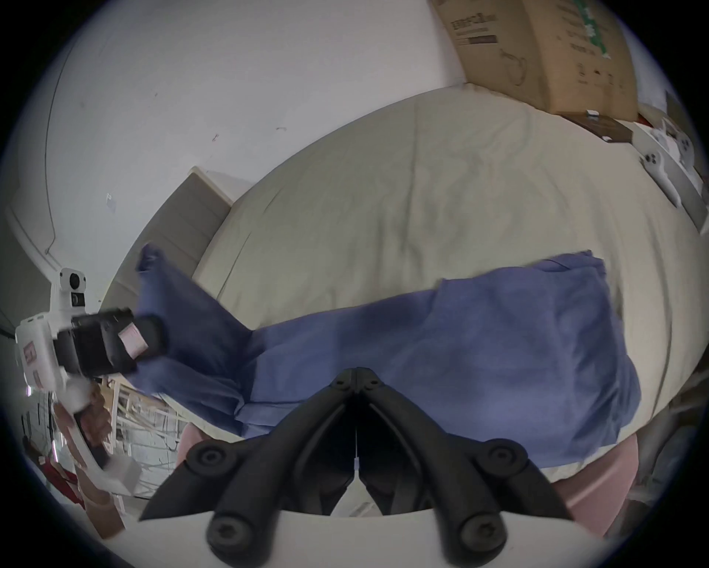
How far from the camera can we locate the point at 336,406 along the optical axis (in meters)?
0.07

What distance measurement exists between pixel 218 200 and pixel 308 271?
1.16m

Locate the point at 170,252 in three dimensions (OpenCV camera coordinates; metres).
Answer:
(-0.873, -0.153, 0.738)

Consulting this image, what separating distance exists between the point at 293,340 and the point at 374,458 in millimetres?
202

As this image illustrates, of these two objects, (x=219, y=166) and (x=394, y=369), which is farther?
(x=219, y=166)

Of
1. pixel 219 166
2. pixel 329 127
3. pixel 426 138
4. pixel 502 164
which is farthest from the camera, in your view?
pixel 219 166

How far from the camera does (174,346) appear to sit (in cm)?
18.4

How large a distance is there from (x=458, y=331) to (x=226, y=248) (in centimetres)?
75.7

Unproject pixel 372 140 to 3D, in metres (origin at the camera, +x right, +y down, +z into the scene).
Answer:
(0.052, -0.409, 0.507)

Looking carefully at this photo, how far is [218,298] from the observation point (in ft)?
1.56

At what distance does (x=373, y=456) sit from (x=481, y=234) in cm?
23.3

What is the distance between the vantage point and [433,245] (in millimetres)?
233

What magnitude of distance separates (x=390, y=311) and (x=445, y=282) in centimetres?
6.2

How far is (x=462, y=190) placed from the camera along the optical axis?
0.828 ft

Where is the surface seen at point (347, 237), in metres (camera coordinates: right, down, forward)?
(-0.011, -0.073, 0.320)

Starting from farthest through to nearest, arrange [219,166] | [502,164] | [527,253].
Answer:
[219,166] > [502,164] > [527,253]

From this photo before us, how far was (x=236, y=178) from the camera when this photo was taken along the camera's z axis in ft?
3.40

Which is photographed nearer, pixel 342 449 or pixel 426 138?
pixel 342 449

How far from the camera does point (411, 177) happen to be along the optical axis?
0.32m

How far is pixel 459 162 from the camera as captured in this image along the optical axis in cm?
28.6

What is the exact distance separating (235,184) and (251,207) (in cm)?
53.1

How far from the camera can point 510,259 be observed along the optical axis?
6.94 inches

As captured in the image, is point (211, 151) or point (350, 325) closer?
point (350, 325)
